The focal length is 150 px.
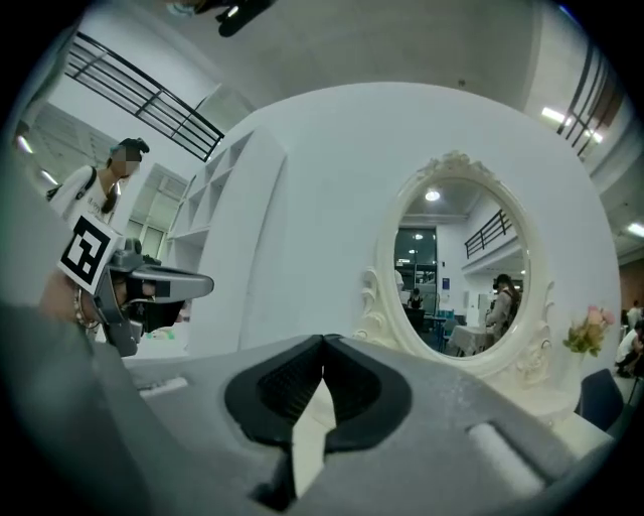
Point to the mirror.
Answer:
[457,271]

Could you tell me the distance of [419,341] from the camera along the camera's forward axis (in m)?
0.325

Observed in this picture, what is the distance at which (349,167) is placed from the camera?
2.070 feet

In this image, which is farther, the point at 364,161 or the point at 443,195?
the point at 364,161

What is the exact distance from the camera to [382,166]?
561 millimetres

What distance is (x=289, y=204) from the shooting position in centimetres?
72.5

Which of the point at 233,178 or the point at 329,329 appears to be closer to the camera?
the point at 329,329

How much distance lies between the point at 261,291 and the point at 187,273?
0.528m

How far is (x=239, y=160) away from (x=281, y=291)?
0.644m

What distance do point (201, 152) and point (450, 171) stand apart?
3785 mm

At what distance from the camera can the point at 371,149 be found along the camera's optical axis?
1.999ft

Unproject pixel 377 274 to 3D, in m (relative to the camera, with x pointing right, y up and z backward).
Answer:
(0.155, -0.051, -0.417)

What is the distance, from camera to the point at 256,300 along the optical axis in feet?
2.136

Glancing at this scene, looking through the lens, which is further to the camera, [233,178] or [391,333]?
[233,178]

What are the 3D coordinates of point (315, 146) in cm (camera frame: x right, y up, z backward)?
(-4.6, 64.9, -78.2)

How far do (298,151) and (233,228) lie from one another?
62.6 centimetres

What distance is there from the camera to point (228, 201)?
578 mm

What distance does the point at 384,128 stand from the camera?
615mm
